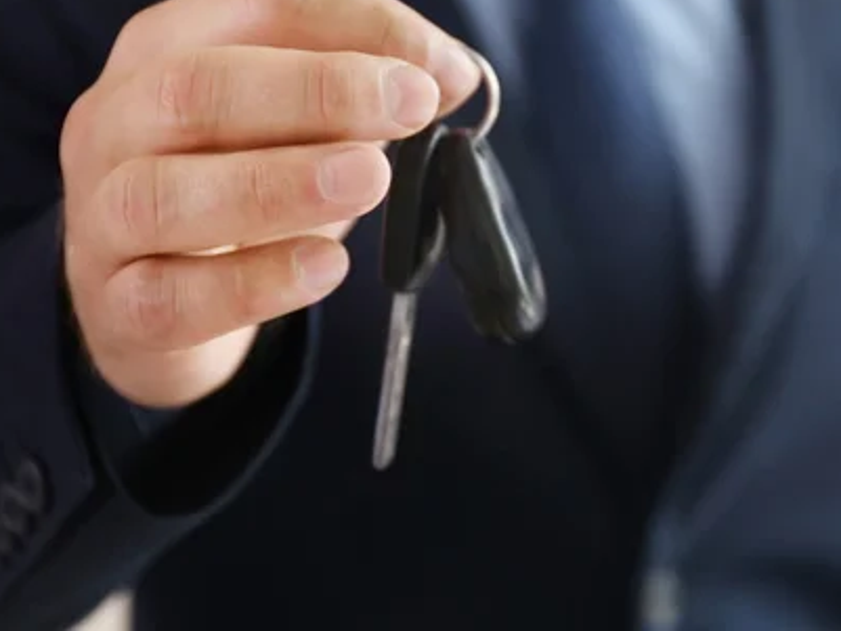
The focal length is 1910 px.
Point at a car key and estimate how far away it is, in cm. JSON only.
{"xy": [405, 273], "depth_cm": 46.3}
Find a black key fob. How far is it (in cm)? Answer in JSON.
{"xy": [489, 242], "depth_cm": 45.9}
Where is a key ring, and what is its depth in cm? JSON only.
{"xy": [489, 93], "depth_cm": 48.1}
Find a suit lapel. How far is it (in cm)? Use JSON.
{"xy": [768, 196], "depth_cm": 67.7}
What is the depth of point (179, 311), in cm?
42.6
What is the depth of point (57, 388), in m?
0.46
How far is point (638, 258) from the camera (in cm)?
64.7
